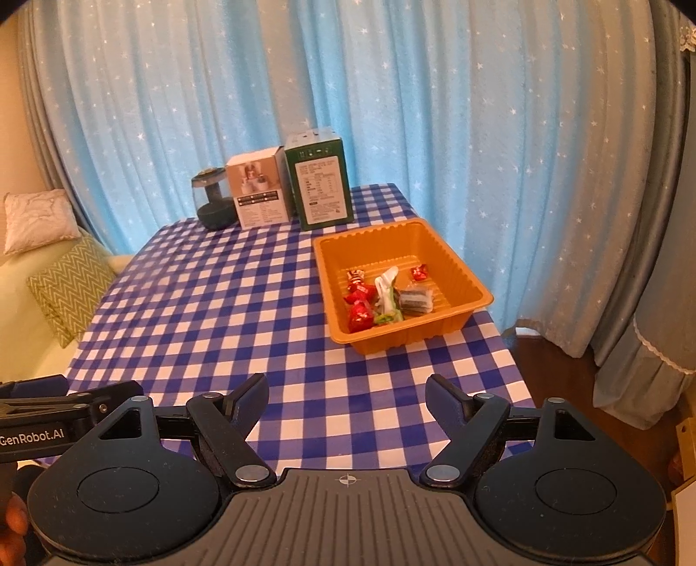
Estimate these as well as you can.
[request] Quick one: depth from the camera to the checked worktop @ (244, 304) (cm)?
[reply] I'd estimate 56.0 centimetres.
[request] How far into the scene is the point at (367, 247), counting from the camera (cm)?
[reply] Around 58.9 centimetres.
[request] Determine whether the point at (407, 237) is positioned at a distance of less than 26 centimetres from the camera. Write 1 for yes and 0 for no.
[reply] 0
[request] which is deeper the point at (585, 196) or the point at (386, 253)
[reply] The point at (585, 196) is further away.
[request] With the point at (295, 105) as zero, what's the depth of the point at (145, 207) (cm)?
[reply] Looks like 41.2 centimetres.
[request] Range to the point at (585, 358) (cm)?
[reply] Depth: 116.8 centimetres.
